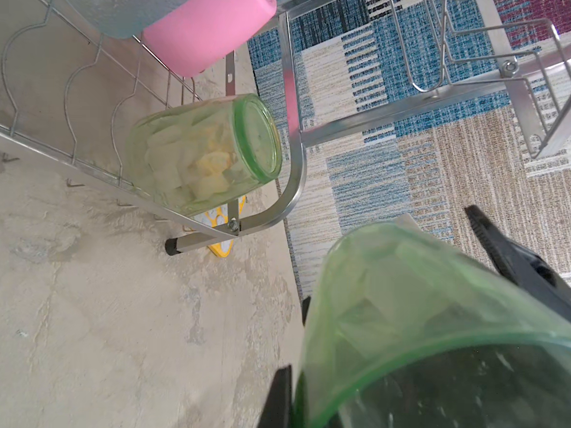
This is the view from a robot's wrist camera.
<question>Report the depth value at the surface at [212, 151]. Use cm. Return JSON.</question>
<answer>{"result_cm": 21.5}</answer>
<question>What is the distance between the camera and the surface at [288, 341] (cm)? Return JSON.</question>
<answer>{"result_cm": 55.7}</answer>
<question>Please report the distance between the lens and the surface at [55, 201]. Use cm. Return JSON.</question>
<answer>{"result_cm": 23.9}</answer>
